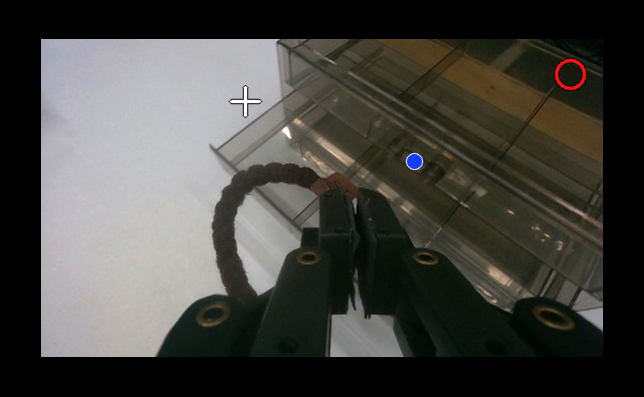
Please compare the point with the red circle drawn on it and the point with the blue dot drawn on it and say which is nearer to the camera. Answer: The point with the blue dot drawn on it
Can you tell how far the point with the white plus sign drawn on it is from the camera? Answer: 303mm
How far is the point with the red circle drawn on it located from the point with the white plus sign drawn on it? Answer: 272mm
